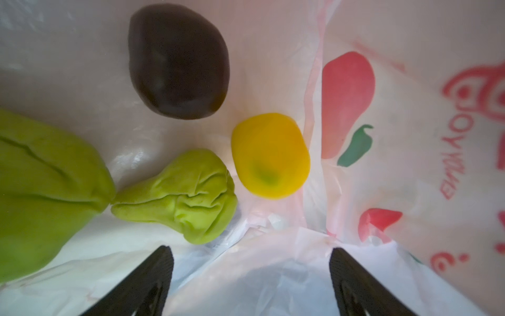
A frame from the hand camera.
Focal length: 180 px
In the left-right direction, the dark purple fruit seen at 177,60 is displaced from the claw by 4 cm left.
From the viewpoint of this photo, the dark purple fruit seen at 177,60 is 9 cm away.
